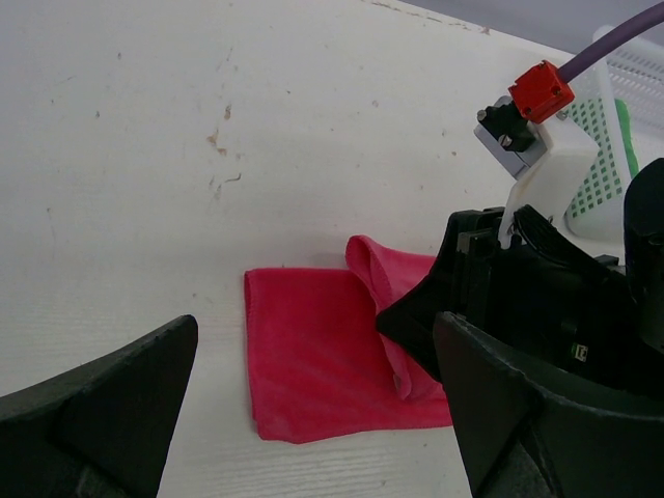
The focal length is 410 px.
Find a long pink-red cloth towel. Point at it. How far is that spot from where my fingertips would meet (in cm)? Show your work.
Where the fingertips would meet: at (316, 319), depth: about 14.8 cm
Long pink-red cloth towel: at (328, 378), depth: about 33.8 cm
Ahead = object depth - fingertip depth = 33.8 - 14.8 = 19.0 cm
Right of the fingertips: about -0.1 cm
Down from the fingertips: about 8.1 cm
Total distance = sqrt(ahead^2 + right^2 + down^2) = sqrt(19.0^2 + (-0.1)^2 + 8.1^2) = 20.7 cm
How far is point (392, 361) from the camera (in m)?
0.303
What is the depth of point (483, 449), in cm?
10.3
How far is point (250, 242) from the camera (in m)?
0.351
